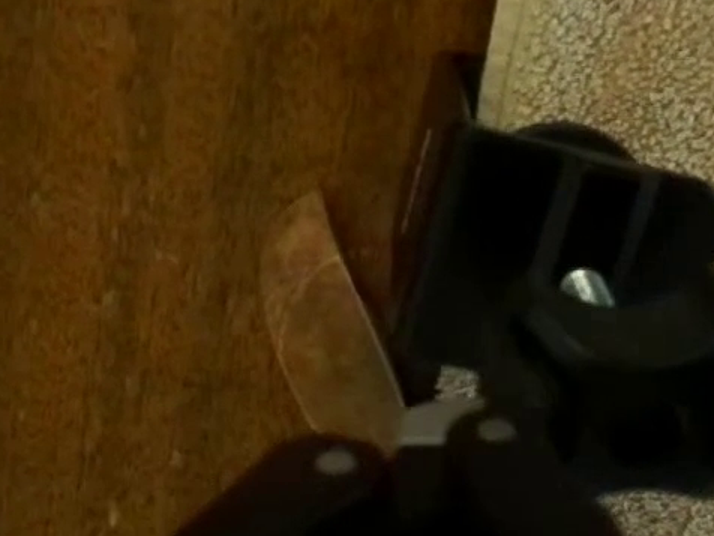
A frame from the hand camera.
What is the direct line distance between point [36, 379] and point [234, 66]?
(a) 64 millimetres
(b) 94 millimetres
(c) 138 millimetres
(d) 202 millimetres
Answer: (b) 94 millimetres
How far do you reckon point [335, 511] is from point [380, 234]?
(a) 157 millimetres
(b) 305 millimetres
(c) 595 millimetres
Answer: (a) 157 millimetres
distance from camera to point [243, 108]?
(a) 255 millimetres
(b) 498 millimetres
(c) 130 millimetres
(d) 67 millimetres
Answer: (a) 255 millimetres
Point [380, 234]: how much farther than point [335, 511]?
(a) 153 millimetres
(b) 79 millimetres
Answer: (a) 153 millimetres
